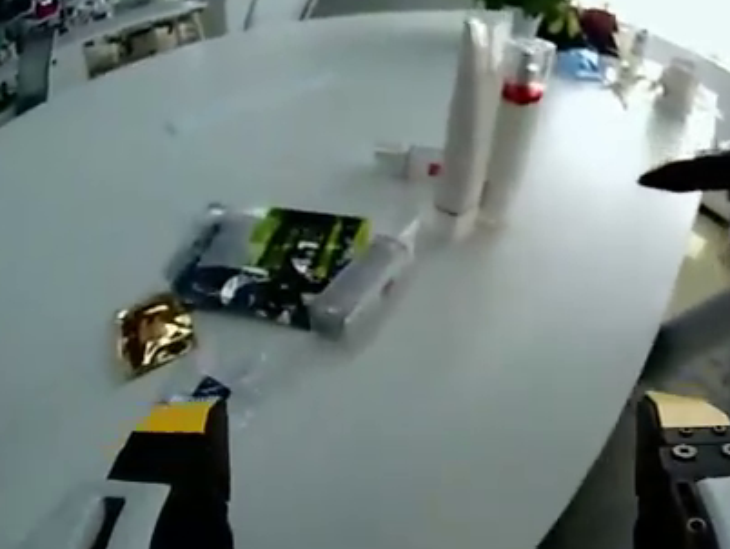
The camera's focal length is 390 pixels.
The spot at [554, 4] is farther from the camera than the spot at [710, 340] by 51 cm.
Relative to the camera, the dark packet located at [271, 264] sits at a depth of 29 cm.
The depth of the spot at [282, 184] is 37 cm.
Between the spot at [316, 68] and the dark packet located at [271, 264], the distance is 51 cm.
